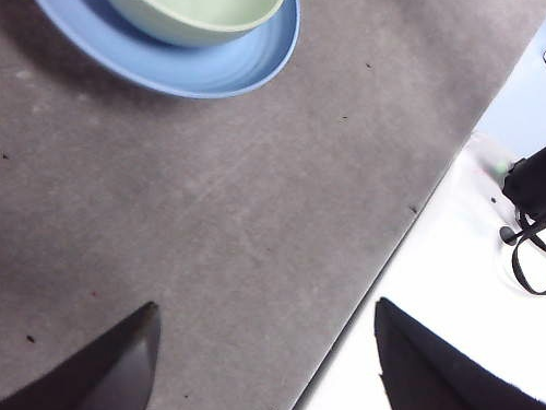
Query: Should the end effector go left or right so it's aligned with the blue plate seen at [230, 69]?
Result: Left
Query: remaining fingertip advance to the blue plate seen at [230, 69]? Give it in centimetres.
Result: Roughly 31.8 centimeters
